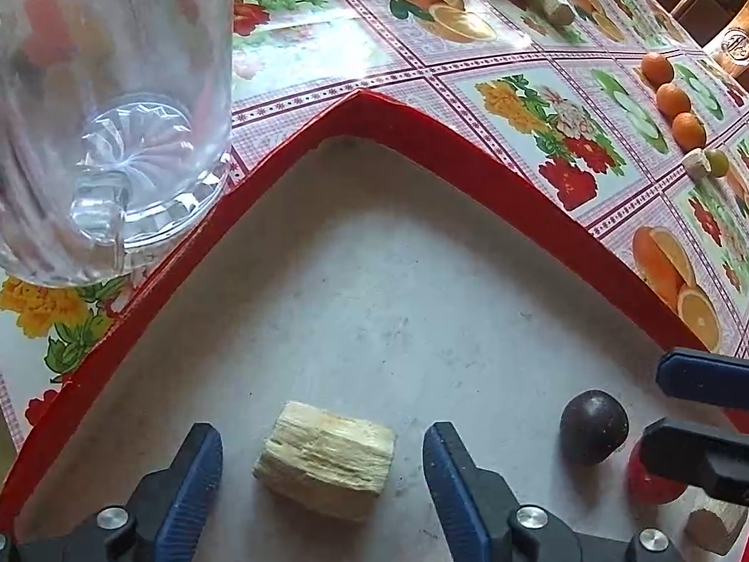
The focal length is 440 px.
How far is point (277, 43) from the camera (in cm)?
19.9
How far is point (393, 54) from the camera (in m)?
0.21
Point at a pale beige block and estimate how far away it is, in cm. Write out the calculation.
Location: (325, 461)
Edges: (266, 441), (385, 480)
Span in the image = √((385 − 266)² + (480 − 441)²) = 125 px
Real span ≈ 3.2 cm
Distance from the camera = focal length × real span / span in the image = 440 × 3.2 / 125 = 11.3 cm
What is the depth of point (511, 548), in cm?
7.0
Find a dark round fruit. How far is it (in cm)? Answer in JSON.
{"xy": [594, 422], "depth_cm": 13.0}
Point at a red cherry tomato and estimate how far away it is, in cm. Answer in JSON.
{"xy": [649, 490], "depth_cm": 12.7}
